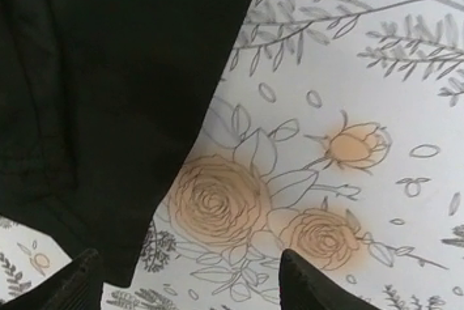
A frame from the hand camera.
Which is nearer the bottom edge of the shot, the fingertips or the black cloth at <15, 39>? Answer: The fingertips are nearer the bottom of the shot than the black cloth at <15, 39>.
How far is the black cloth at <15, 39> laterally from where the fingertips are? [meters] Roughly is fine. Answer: About 0.06 meters left.
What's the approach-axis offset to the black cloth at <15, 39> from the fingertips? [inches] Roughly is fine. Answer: Close to 3 inches.
